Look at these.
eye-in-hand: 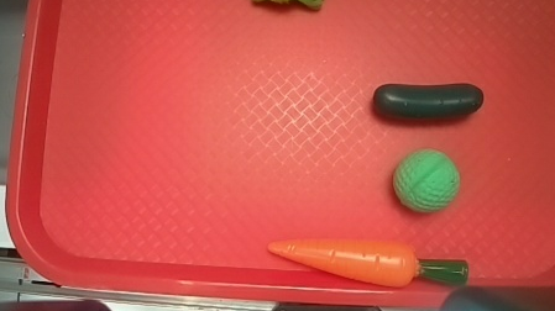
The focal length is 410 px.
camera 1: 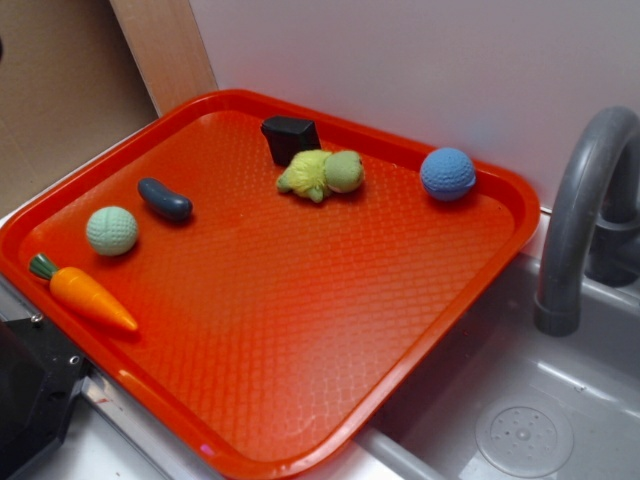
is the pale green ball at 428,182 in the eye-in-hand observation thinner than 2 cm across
no
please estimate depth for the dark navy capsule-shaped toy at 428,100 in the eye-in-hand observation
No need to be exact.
27 cm
